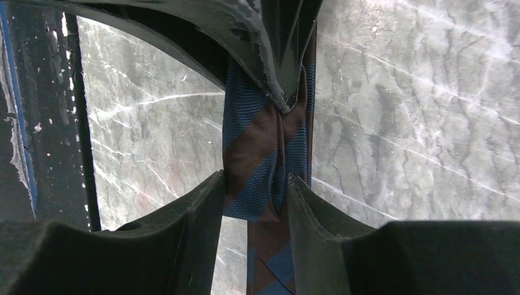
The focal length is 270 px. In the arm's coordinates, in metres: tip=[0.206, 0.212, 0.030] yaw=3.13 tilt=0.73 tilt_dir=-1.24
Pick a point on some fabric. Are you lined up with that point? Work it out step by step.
Fabric: at (268, 136)
Spot straight below the gripper: (254, 179)
Offset right in the image ≈ 0.009 m
Offset up in the image ≈ 0.025 m
Image right, in the arm's axes = (cos(yaw), sin(yaw)) = (cos(3.13), sin(3.13)) = (-1.000, 0.012)
Image up, in the arm's axes = (-sin(yaw), cos(yaw)) = (-0.012, -1.000)
Move = offset right · image right + offset up · image up = 0.009 · (-1.000, 0.012) + 0.025 · (-0.012, -1.000) = (-0.009, -0.025) m
New position = tip + move = (0.206, 0.212) + (-0.009, -0.025) = (0.197, 0.187) m
Distance to move = √((-0.009)² + (-0.025)²) = 0.027 m
Lined up (within 0.02 m)? 0.027 ≥ 0.02, so no
